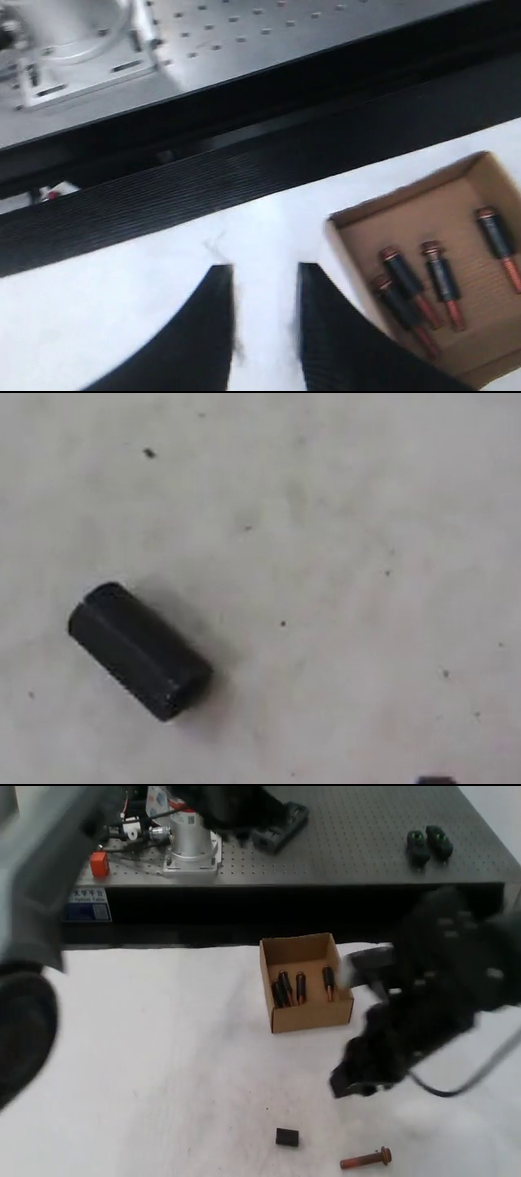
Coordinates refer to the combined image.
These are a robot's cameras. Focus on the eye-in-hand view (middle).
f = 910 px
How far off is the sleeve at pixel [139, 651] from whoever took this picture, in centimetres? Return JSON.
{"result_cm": 22.9}

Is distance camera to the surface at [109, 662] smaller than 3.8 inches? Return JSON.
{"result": false}

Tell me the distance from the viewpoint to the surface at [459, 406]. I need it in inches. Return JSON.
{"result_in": 8.6}

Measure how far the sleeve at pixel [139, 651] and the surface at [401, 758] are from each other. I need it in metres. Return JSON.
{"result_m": 0.069}

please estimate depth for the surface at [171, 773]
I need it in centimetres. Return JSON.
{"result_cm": 24.0}

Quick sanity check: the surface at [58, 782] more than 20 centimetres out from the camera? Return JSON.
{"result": true}

